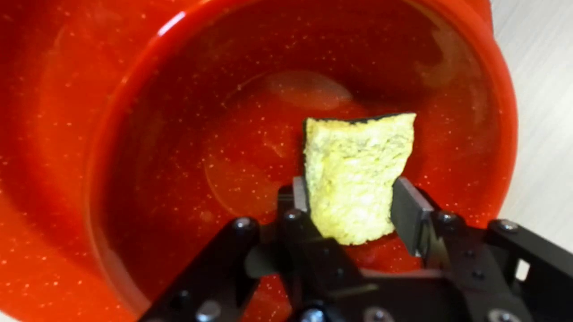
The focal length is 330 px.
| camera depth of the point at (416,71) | 14.8 centimetres |
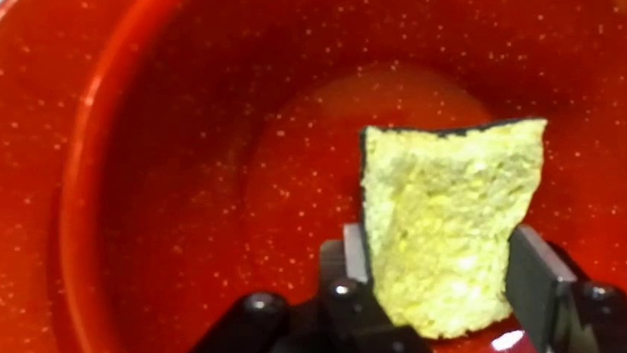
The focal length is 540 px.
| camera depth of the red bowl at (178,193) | 16.3 centimetres |
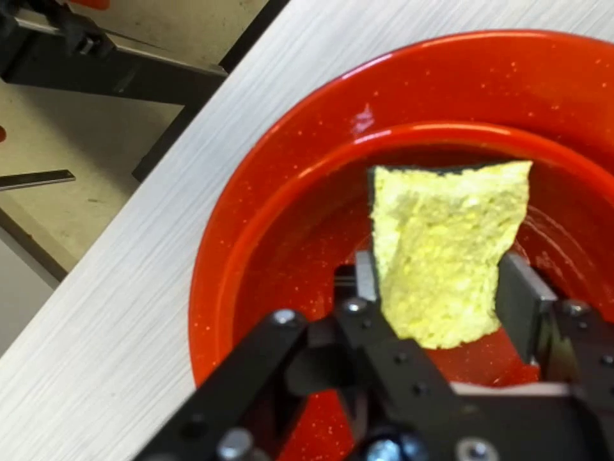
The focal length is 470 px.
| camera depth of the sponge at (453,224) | 15.1 centimetres |
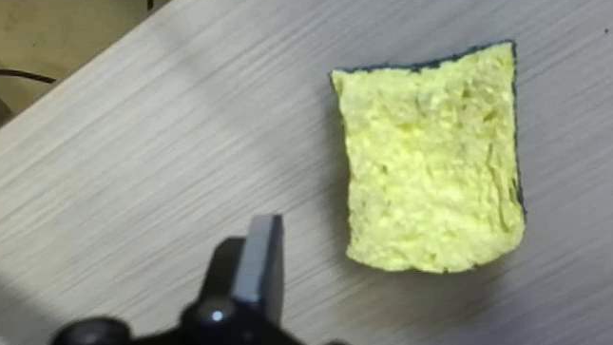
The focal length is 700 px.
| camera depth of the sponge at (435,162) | 19.9 centimetres |
